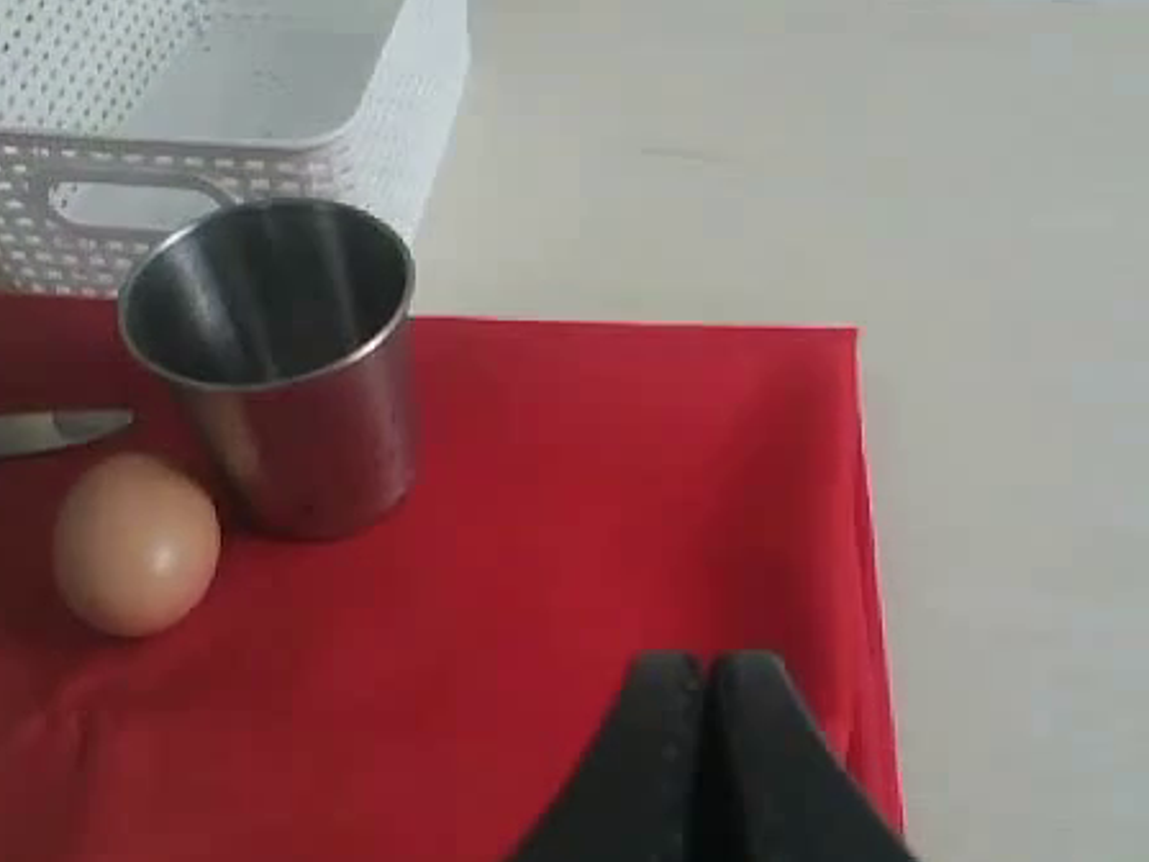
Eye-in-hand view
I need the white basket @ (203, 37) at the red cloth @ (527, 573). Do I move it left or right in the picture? Right
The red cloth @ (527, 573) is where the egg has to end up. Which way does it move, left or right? Right
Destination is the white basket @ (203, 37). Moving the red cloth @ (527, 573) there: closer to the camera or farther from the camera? Farther
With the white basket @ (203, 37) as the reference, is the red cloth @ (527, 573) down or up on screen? Down
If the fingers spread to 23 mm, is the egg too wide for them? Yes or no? Yes
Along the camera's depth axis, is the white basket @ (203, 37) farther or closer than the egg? Farther
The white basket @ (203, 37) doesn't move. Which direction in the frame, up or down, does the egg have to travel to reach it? Up
